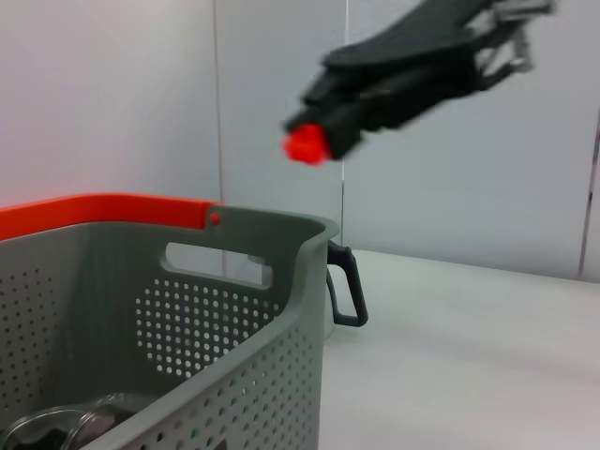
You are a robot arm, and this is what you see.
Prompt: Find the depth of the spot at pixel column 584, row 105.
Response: around 0.810 m

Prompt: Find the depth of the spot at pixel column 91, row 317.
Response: around 0.505 m

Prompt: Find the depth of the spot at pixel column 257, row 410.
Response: around 0.311 m

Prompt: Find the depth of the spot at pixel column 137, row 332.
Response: around 0.512 m

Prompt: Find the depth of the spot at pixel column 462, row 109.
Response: around 0.887 m

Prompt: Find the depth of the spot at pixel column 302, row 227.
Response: around 0.413 m

